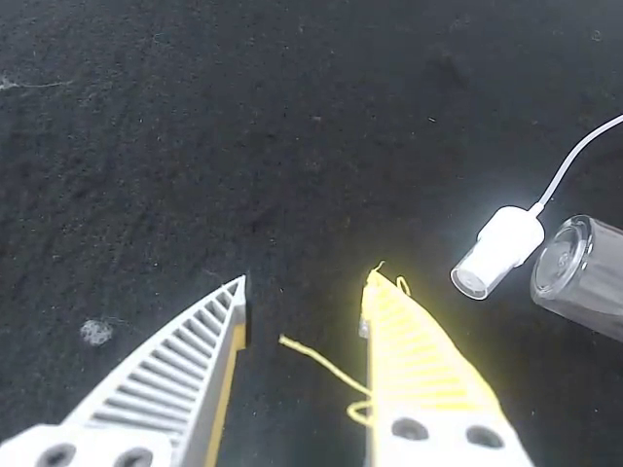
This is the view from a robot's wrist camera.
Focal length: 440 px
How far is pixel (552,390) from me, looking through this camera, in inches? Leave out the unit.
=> 6.9
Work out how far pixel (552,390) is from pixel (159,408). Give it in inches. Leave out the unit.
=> 6.4
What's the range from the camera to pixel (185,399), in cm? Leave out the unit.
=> 8.2
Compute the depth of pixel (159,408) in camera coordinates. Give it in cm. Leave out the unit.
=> 7.8
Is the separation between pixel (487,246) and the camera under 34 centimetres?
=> Yes.
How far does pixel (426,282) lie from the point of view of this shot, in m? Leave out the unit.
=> 0.196
